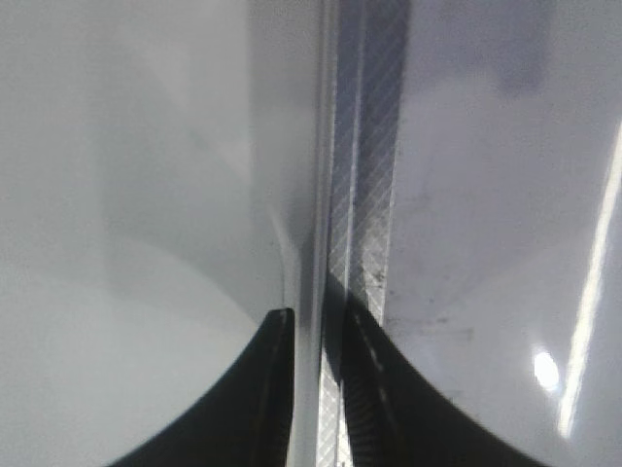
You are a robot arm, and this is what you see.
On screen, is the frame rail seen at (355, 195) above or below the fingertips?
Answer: Above.
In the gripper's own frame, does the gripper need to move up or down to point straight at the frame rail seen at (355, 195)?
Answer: Up.
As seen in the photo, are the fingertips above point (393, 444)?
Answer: Yes.
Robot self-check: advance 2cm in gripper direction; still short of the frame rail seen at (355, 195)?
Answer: No.
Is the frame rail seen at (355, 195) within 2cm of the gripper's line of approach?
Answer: No.
